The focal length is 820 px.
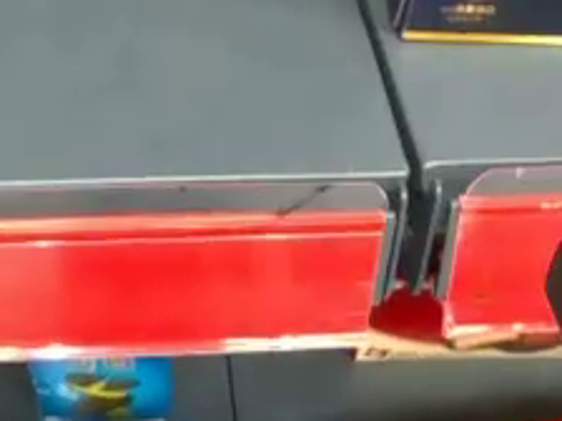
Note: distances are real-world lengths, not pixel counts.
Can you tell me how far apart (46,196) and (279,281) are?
0.063 metres

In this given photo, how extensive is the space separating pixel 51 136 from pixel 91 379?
1.108 feet

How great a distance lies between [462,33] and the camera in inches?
9.67

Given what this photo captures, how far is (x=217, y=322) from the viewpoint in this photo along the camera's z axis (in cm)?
21.5

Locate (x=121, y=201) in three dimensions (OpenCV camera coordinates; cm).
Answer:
(-4.0, -0.2, 20.3)

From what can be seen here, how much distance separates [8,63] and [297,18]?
0.278ft

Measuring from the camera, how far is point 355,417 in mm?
580

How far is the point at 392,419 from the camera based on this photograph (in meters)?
0.582

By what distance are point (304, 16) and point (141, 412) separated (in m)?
0.360

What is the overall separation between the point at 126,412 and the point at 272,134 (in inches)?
14.41

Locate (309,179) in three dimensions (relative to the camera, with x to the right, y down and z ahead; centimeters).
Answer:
(0.7, -0.7, 20.9)

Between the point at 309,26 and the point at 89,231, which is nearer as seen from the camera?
the point at 89,231

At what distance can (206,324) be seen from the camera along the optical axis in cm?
21.5

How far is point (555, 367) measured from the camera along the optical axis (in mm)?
624

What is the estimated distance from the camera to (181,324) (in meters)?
0.213

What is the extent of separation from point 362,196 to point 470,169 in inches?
1.11

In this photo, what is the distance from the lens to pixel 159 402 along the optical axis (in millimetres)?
543

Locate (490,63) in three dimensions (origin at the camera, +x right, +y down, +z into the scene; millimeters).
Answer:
(58, -40, 242)

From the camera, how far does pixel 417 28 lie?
0.244 metres
